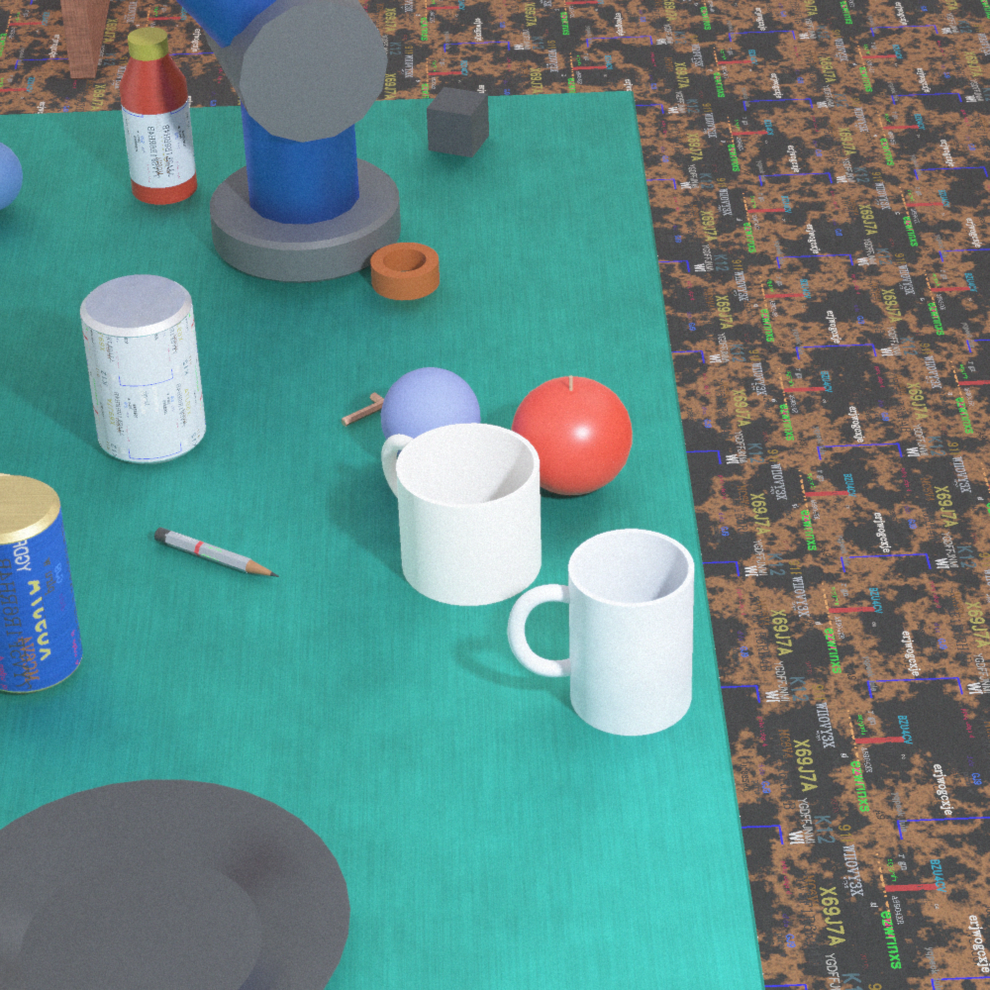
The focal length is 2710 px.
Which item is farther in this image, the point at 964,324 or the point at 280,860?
the point at 964,324

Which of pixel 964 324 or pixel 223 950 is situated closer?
pixel 223 950

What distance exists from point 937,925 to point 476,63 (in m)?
1.877

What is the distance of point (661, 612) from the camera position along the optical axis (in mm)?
1553

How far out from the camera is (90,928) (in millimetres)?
1483

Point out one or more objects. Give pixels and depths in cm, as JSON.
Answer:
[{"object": "mug", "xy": [466, 535], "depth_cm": 167.3}]

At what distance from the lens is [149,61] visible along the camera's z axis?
2056mm

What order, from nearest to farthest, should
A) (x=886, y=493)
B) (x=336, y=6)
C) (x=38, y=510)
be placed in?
(x=38, y=510)
(x=336, y=6)
(x=886, y=493)

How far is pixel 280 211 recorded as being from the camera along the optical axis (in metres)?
2.014

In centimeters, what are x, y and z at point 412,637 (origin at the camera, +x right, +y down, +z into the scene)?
(-5.1, 8.8, 168.3)

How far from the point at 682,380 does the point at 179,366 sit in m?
1.681

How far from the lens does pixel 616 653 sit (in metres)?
1.568

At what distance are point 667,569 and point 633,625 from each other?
0.215 feet

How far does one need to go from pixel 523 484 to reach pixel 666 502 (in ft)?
0.359

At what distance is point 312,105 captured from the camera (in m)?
1.941

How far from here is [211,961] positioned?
1.461 metres

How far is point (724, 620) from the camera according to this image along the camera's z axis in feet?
9.963

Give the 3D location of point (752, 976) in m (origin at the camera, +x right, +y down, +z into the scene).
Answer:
(0.138, 0.257, 1.447)
